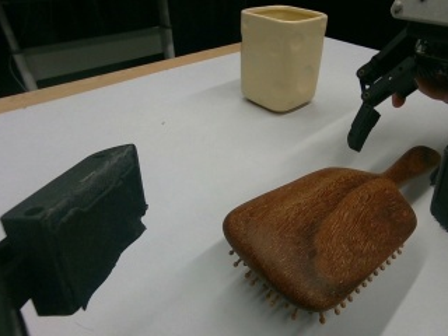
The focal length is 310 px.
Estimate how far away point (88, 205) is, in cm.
6.9
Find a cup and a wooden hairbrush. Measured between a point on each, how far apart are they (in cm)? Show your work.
Cup: at (283, 30), depth: about 32.0 cm
Wooden hairbrush: at (318, 234), depth: about 16.6 cm
Gap in the image plane: about 18.2 cm
Depth gap = 32.0 - 16.6 = 15.4 cm
Distance = sqrt(gap in the image plane^2 + depth gap^2) = sqrt(18.2^2 + 15.4^2) = 23.8 cm
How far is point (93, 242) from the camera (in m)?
0.070
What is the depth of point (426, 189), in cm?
28.3
